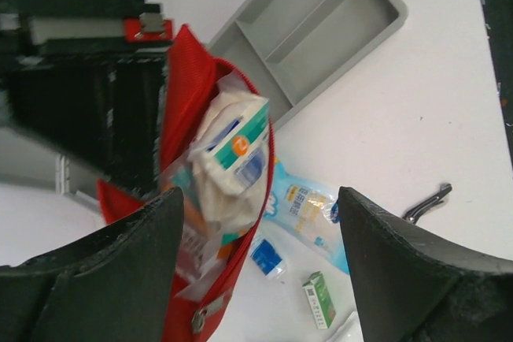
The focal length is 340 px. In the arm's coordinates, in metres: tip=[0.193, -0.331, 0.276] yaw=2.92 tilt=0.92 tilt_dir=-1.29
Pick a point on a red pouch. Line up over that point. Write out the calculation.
Red pouch: at (199, 69)
Spot straight below the gripper: (390, 147)
Offset right in the picture ≈ -0.046 m
Offset up in the picture ≈ 0.058 m
Picture right, in the arm's axes = (cos(yaw), sin(yaw)) = (cos(2.92), sin(2.92)) = (-0.976, 0.220)
Picture up, in the arm's axes = (-sin(yaw), cos(yaw)) = (-0.220, -0.976)
Move = offset right × picture right + offset up × picture up = -0.046 × (-0.976, 0.220) + 0.058 × (-0.220, -0.976) = (0.032, -0.067) m
Goal = tip + move = (0.193, -0.331) + (0.032, -0.067) = (0.225, -0.398) m
Length of the move = √(0.032² + (-0.067)²) = 0.074 m
Lined up before moving (within 0.02 m)? 0.074 ≥ 0.02, so no
